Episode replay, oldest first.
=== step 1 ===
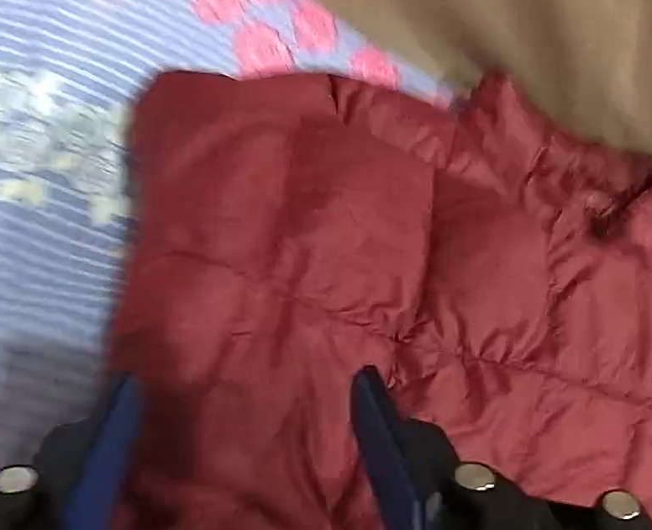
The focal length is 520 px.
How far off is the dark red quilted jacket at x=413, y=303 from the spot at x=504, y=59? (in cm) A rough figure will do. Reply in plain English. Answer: The dark red quilted jacket at x=413, y=303 lies at a distance from the spot at x=504, y=59 of about 20 cm.
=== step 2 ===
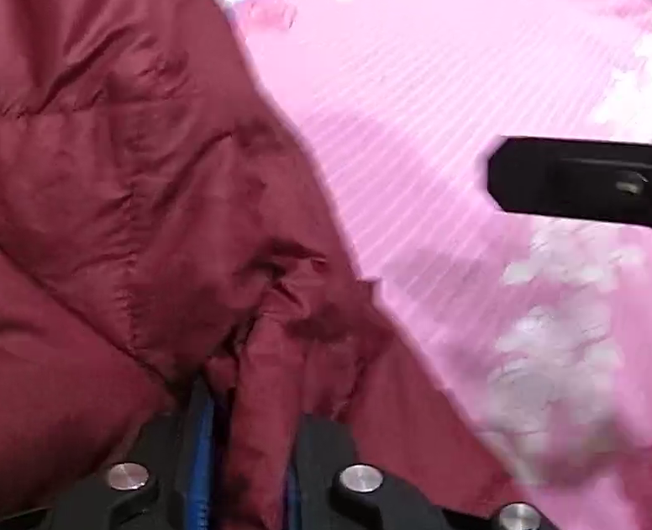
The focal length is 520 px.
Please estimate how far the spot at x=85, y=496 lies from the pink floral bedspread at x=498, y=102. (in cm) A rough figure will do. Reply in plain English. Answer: The actual distance between the spot at x=85, y=496 and the pink floral bedspread at x=498, y=102 is close to 31 cm.
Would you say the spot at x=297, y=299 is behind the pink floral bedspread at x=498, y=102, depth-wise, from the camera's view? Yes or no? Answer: no
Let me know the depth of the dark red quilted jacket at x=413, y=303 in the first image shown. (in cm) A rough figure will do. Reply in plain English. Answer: The dark red quilted jacket at x=413, y=303 in the first image shown has a depth from the camera of 18 cm.
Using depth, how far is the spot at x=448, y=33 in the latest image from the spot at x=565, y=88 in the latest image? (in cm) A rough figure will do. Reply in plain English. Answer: As the crow flies, the spot at x=448, y=33 in the latest image to the spot at x=565, y=88 in the latest image is 9 cm.
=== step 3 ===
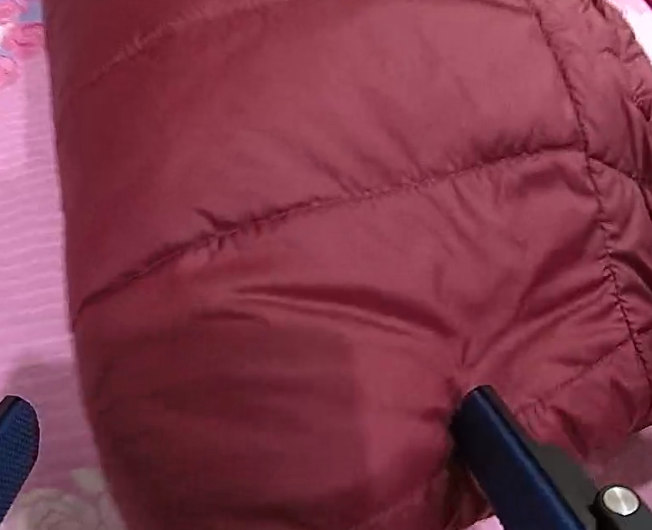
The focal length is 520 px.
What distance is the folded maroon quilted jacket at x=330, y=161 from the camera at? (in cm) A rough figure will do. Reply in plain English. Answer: The z-distance from the camera to the folded maroon quilted jacket at x=330, y=161 is 11 cm.
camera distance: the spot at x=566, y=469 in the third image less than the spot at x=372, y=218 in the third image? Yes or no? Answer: yes
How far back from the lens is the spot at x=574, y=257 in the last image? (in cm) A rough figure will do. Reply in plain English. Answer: The distance from the camera to the spot at x=574, y=257 in the last image is 13 cm.
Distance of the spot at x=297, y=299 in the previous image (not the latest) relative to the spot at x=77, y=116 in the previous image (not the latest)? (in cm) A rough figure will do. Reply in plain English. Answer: From the spot at x=77, y=116 in the previous image (not the latest) to the spot at x=297, y=299 in the previous image (not the latest) it is 8 cm.
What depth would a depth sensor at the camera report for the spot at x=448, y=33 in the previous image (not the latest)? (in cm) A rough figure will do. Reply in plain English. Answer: The distance from the camera to the spot at x=448, y=33 in the previous image (not the latest) comes out to 34 cm.
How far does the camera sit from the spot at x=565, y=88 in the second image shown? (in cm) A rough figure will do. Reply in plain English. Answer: From the look of it, the spot at x=565, y=88 in the second image shown is 34 cm from the camera.
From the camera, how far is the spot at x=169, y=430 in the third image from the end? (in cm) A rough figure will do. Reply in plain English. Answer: From the lens, the spot at x=169, y=430 in the third image from the end is about 14 cm away.
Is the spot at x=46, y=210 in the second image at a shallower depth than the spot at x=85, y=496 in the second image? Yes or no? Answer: no
